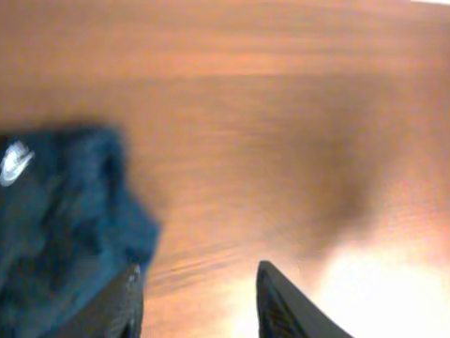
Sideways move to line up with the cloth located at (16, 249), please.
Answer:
left: 17.7 cm
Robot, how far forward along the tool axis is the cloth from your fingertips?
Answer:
around 15.4 cm
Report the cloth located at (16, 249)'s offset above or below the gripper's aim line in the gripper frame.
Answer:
down: 12.3 cm
